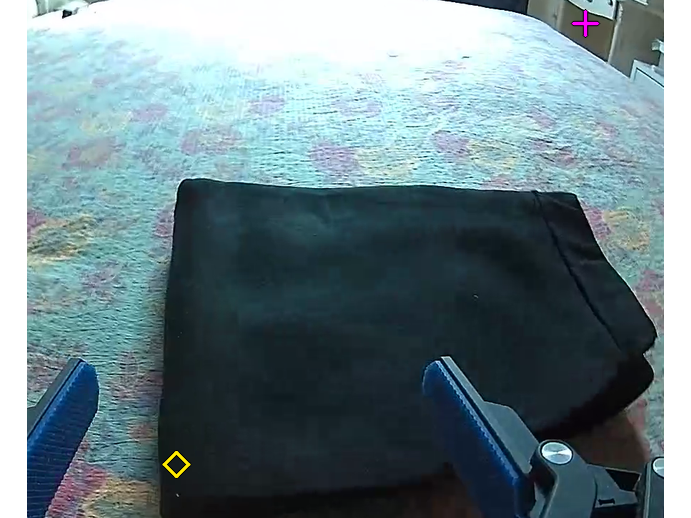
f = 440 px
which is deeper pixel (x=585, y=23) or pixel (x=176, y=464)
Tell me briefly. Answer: Comparing how far pixel (x=585, y=23) and pixel (x=176, y=464) are from the camera, the farther is pixel (x=585, y=23).
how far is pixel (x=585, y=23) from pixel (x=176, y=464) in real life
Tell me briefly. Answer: The segment joining pixel (x=176, y=464) and pixel (x=585, y=23) has a length of 292.9 cm.
